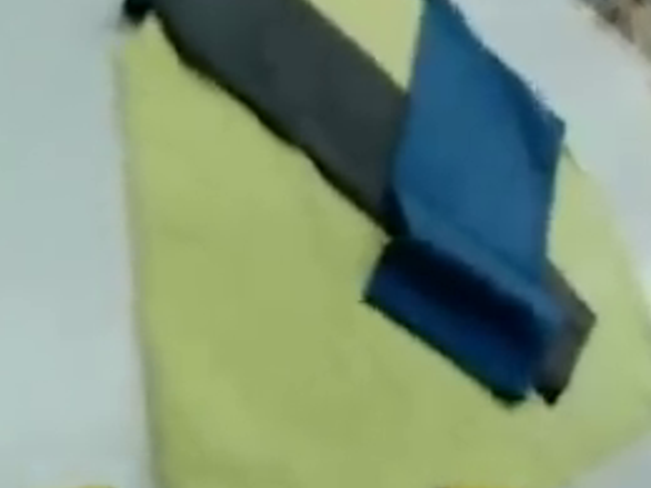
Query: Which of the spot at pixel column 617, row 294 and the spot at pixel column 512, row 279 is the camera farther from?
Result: The spot at pixel column 617, row 294
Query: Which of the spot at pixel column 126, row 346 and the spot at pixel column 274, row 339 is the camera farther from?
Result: The spot at pixel column 274, row 339
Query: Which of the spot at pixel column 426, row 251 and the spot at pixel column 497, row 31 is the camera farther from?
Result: The spot at pixel column 497, row 31
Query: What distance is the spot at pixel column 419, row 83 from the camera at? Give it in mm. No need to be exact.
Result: 331mm
